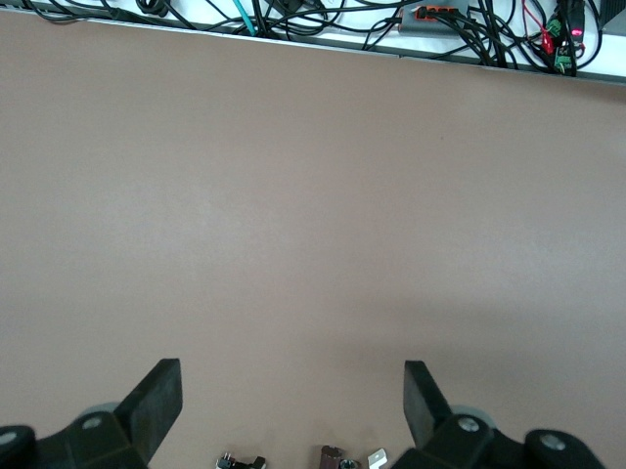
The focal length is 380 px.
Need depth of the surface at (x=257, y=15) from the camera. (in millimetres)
564 mm

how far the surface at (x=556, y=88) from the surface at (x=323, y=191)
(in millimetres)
390 mm

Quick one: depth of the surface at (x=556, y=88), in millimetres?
573 mm

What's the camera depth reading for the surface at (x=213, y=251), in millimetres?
551 mm

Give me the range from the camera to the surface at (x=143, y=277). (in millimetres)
547 mm

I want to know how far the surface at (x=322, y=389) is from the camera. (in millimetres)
540 mm

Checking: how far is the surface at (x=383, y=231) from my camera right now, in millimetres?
556 mm

